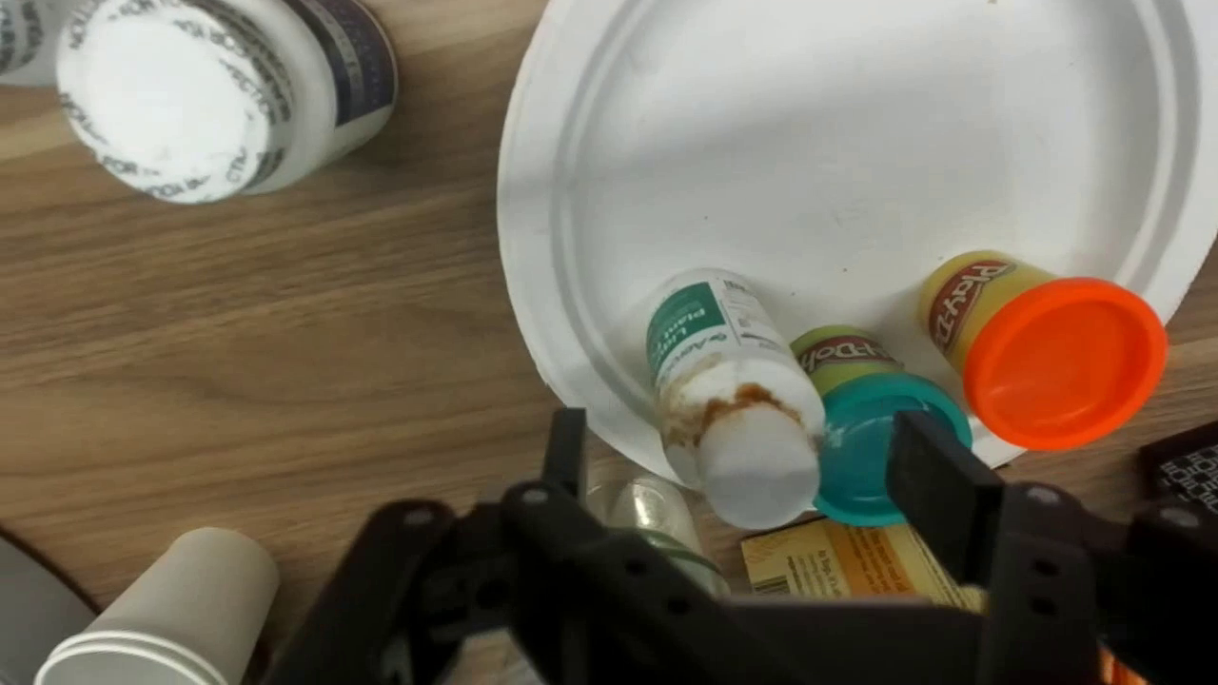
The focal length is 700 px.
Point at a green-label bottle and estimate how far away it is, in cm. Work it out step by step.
Pixel: (727, 380)
Edge pixels: (661, 442), (797, 361)
Apparent size = sqrt((797 - 661)^2 + (442 - 361)^2) = 158 px
True size ≈ 4.0 cm
Depth = focal length * true size / apparent size = 700 * 4.0 / 158 = 17.7 cm
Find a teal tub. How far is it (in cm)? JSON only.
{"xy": [856, 438], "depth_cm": 20.2}
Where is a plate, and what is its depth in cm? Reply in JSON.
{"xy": [817, 151], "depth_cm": 21.7}
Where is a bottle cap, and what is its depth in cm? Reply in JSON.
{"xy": [166, 104], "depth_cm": 13.2}
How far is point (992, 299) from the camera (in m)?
0.199
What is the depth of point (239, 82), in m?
0.131
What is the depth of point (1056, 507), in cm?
11.7
